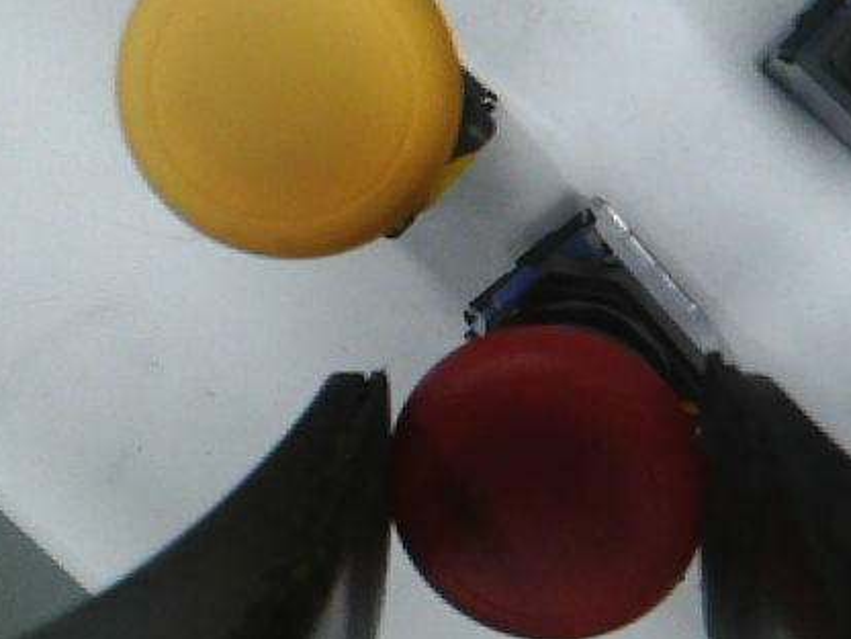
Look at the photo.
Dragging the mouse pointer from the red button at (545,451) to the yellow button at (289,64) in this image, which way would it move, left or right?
left

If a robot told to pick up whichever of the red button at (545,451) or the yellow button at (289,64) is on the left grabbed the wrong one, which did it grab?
the red button

